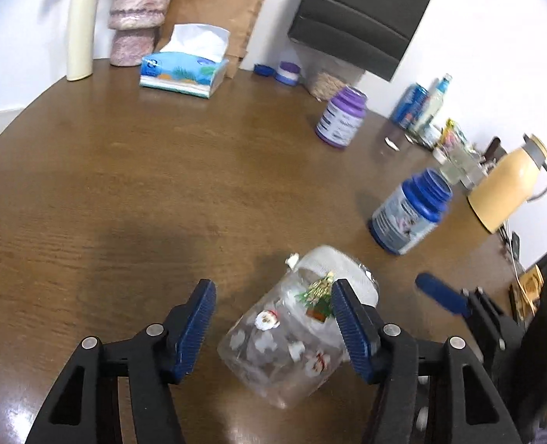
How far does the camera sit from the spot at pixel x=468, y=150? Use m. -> about 0.614 m
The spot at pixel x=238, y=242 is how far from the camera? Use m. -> about 0.202 m
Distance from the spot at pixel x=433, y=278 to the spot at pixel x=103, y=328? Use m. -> about 0.257 m
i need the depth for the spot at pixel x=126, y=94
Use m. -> about 0.293 m
